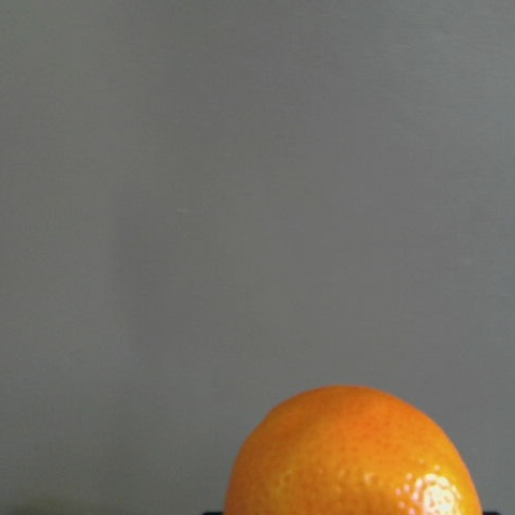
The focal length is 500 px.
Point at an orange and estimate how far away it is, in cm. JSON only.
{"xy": [339, 450], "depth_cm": 11.6}
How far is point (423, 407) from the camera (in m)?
0.21
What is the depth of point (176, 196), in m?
0.22
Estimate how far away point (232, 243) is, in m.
0.21
